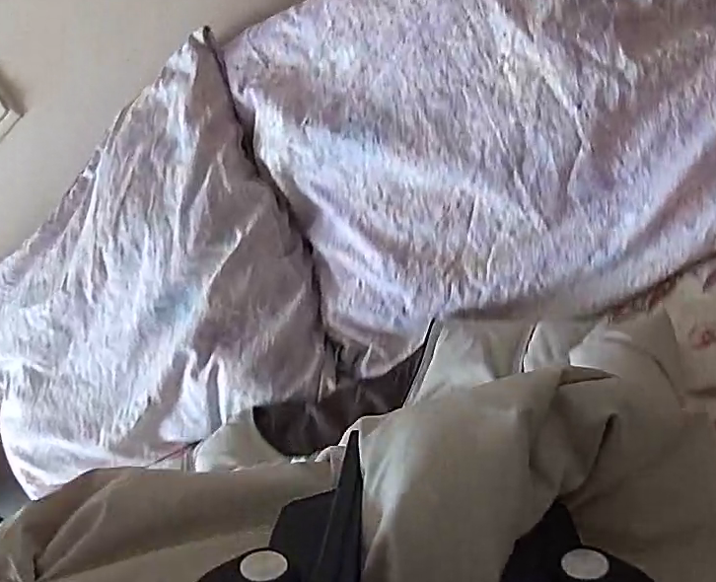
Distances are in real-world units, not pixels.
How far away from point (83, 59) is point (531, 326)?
22.89 inches

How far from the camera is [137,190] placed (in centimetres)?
58.3

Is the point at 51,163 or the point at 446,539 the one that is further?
the point at 51,163

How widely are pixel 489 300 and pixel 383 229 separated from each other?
10.3cm

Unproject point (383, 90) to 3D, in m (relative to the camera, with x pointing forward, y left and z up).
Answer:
(0.460, -0.018, 0.158)

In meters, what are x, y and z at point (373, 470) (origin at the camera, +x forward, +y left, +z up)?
(0.095, -0.002, -0.029)

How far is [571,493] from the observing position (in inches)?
3.90

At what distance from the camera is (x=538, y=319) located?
45.3 cm

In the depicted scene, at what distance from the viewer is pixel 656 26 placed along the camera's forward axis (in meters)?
0.360

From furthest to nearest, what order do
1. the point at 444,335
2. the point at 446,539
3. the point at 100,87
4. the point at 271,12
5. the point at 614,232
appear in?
the point at 100,87 → the point at 271,12 → the point at 444,335 → the point at 614,232 → the point at 446,539

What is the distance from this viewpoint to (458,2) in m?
0.413

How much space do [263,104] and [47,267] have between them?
368mm

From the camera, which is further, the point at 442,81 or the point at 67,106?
the point at 67,106

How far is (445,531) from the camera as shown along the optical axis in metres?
0.082

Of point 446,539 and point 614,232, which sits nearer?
point 446,539

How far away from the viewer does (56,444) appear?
721mm

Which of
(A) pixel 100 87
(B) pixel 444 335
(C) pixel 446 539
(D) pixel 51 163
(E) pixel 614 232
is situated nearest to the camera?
(C) pixel 446 539

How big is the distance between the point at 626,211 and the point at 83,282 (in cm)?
56.2

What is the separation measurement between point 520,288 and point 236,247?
25.8cm

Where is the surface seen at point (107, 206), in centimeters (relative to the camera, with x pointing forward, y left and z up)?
(60.3, 26.8, 8.9)

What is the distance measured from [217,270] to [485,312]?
0.819 feet

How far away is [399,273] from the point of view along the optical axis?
0.493 meters

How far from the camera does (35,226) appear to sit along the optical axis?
781 millimetres
